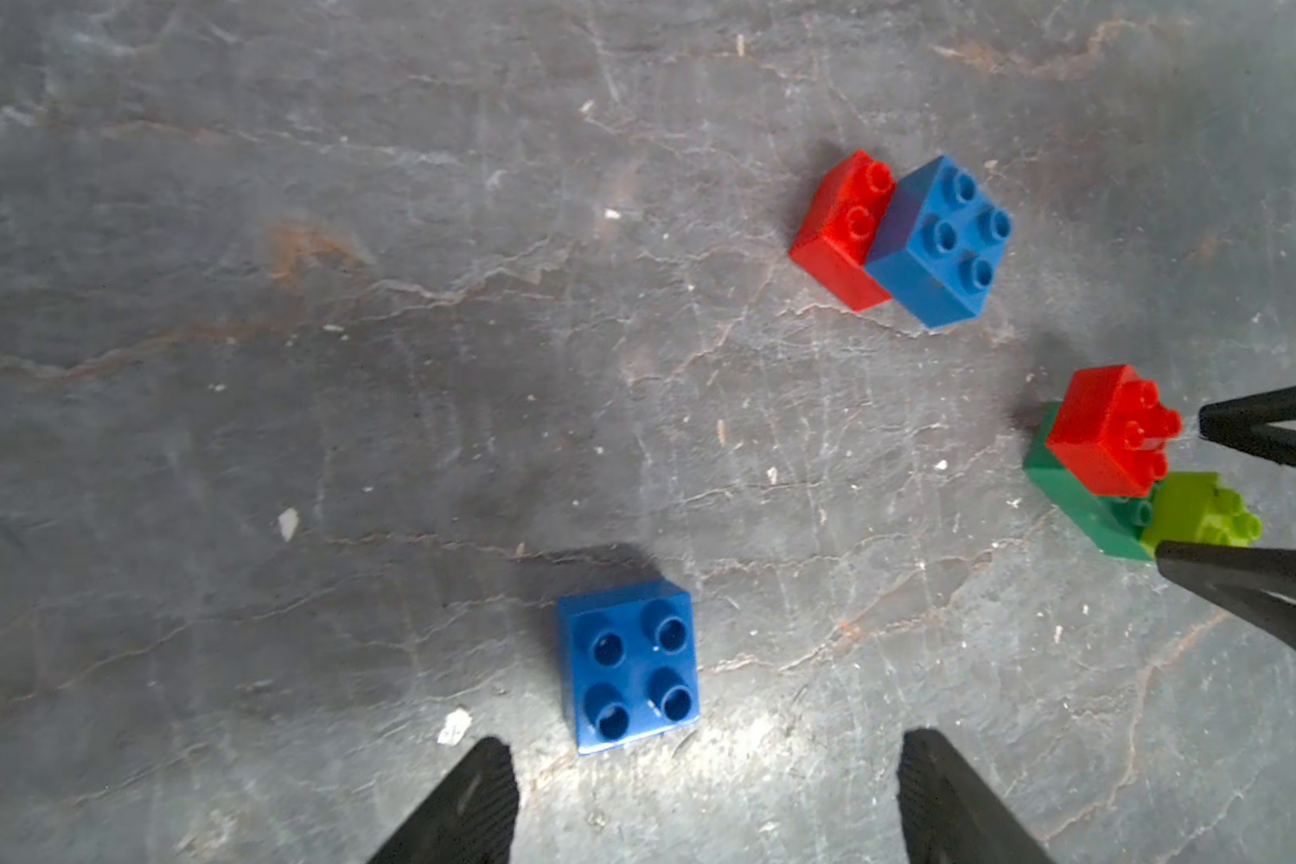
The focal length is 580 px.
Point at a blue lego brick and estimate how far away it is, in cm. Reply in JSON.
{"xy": [624, 631], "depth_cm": 14.1}
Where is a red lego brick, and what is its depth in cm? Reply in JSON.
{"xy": [1114, 425], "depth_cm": 19.6}
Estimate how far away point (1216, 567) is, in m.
0.188
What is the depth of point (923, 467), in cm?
20.8
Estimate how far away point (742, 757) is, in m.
0.175
